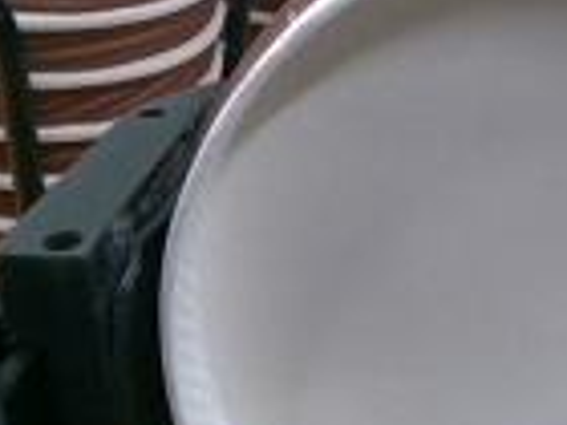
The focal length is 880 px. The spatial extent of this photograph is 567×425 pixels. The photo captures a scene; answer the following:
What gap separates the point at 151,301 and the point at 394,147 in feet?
0.09

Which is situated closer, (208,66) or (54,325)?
(54,325)

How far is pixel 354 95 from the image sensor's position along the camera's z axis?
0.08 metres

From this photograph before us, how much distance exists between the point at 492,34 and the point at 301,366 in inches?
1.37

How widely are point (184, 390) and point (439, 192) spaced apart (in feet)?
0.09

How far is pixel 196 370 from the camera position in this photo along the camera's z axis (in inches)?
3.21

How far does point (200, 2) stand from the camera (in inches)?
8.95

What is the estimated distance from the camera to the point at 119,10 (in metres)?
0.21

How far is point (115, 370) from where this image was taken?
0.08 metres

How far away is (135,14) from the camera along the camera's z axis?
0.690 ft

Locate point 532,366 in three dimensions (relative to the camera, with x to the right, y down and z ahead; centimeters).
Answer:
(2.3, 1.4, 7.9)

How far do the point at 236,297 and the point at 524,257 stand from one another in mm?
26

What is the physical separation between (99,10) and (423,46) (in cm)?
14.5

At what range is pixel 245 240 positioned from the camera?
0.267ft

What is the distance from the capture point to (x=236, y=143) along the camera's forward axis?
80mm

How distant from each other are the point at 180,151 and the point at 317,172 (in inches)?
0.88

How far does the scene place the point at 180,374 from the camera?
3.20 inches

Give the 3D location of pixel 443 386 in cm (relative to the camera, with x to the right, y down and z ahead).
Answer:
(1.5, 1.6, 8.1)

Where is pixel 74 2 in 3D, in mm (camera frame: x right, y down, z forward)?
(-45, -47, 203)

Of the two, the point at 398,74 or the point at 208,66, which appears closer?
the point at 398,74
